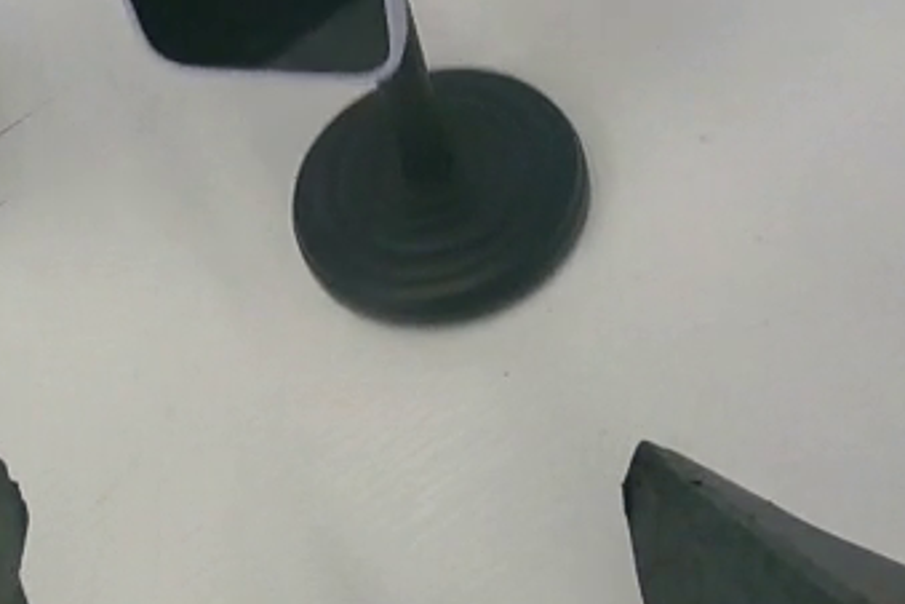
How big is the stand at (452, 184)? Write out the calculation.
Actual span ≈ 10.9 cm
Edge pixels: (348, 306), (533, 91)
Span in the image = √((533 − 348)² + (306 − 91)²) = 284 px
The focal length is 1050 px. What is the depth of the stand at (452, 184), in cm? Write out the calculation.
Distance from the camera = focal length × actual span / span in the image = 1050 × 10.9 / 284 = 40.3 cm
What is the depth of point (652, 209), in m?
0.373
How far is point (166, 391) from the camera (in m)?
0.406
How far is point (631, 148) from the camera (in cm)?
38.7
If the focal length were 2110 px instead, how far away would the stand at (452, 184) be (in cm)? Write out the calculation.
Distance from the camera = focal length × actual span / span in the image = 2110 × 10.9 / 284 = 81.0 cm
